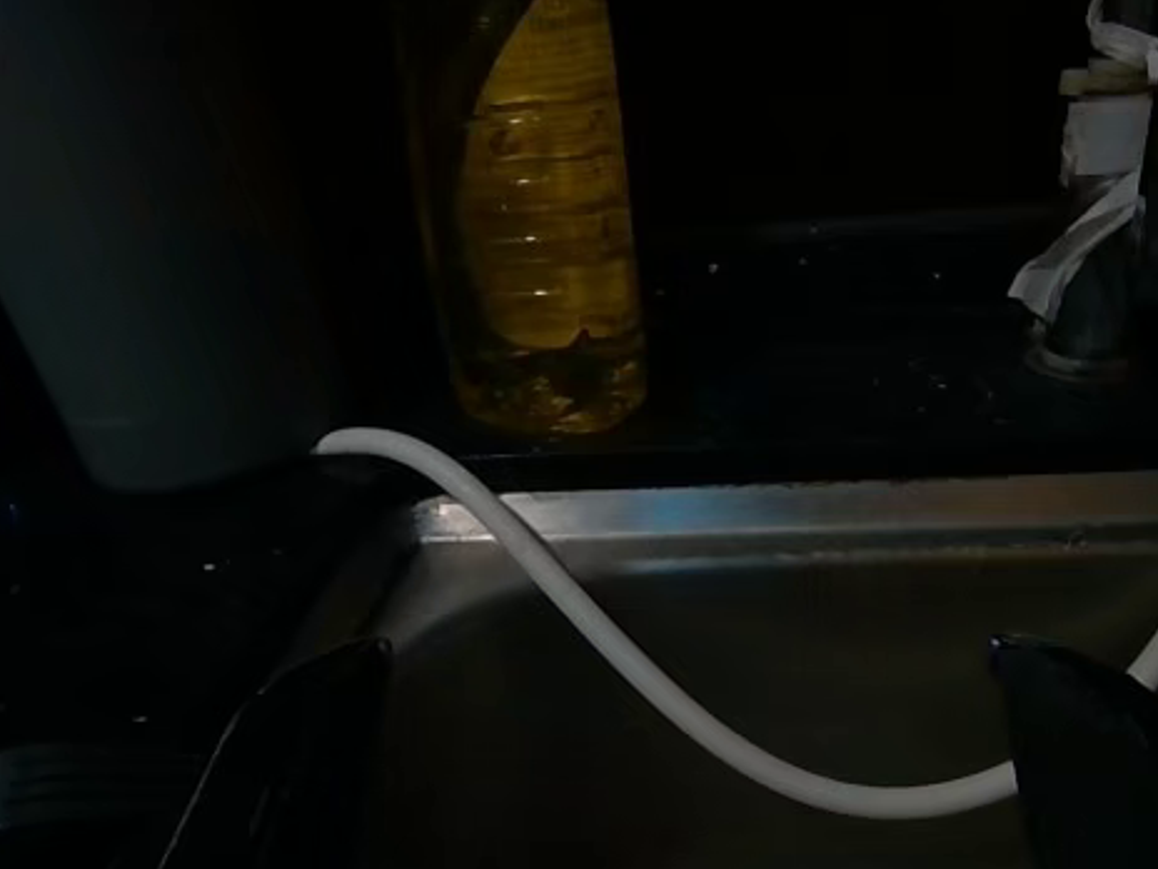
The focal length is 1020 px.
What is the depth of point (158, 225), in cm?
35.3
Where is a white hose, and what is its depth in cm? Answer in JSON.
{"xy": [804, 787], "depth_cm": 36.2}
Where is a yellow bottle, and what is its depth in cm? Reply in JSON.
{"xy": [537, 183], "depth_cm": 38.2}
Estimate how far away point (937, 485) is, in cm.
36.8
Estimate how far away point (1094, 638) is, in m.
0.366
